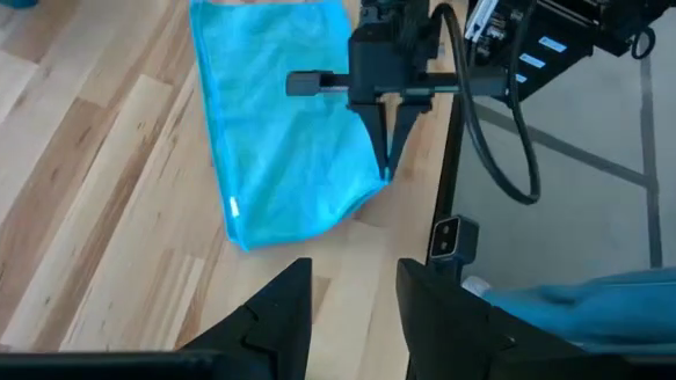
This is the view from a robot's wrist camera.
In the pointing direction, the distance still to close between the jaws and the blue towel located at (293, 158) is 31 cm.
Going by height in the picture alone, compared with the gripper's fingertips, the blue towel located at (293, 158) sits higher.
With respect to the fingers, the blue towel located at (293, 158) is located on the left.
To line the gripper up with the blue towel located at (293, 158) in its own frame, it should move 5 cm left and 3 cm down.
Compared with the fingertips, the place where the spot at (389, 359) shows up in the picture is lower.
